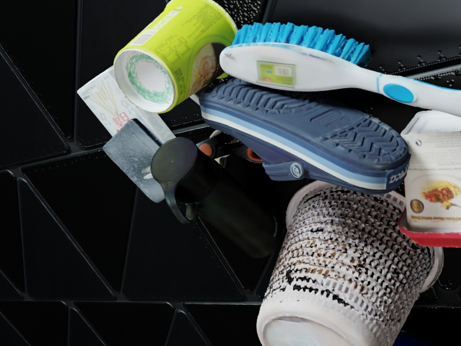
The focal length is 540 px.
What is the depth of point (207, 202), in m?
0.645
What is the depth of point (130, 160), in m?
0.770
